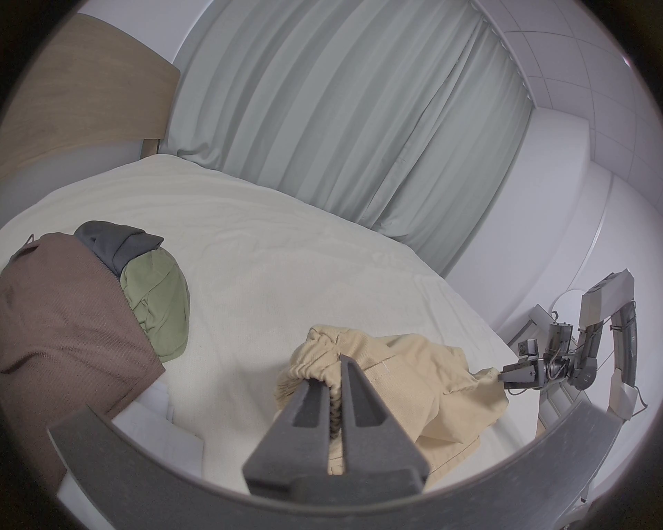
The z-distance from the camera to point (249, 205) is 60 cm.
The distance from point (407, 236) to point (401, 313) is 124 cm.
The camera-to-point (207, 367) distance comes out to 16 cm.
